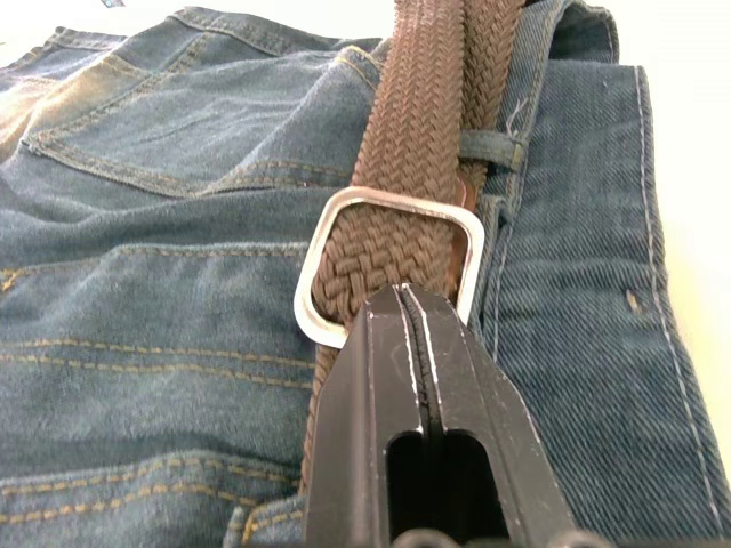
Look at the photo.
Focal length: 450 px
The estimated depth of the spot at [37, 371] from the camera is 11.8 cm.
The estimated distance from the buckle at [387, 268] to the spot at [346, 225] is 1.6 cm.
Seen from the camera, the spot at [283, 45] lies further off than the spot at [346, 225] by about 18.9 cm.
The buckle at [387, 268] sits 10.1 cm from the camera.
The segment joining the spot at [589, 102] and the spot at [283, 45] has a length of 21.6 cm.
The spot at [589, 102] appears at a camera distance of 15.2 cm.
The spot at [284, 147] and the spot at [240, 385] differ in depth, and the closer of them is the spot at [240, 385].
